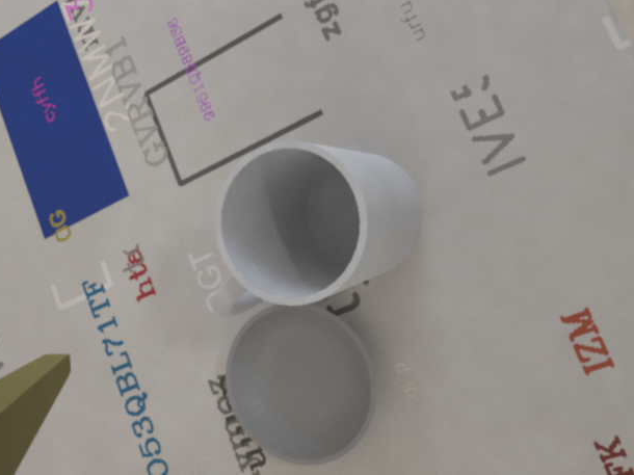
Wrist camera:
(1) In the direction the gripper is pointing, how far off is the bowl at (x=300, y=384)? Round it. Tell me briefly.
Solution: Roughly 0.24 m ahead of the tips.
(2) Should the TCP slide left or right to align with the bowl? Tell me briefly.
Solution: Left.
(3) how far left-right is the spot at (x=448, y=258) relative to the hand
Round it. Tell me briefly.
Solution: 0.06 m to the right or so.
